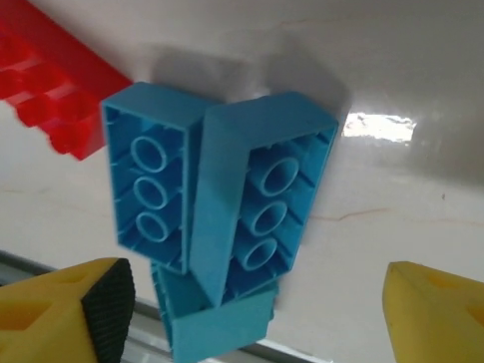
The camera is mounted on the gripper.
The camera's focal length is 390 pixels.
[INFO] gripper opening for the blue lego near (265, 149) (centimetres): 3.6
[INFO] depth at the light-blue lego near (204, 332) (centimetres): 14.1
[INFO] closer one (the blue lego near (265, 149), the red lego near (30, 64)): blue lego
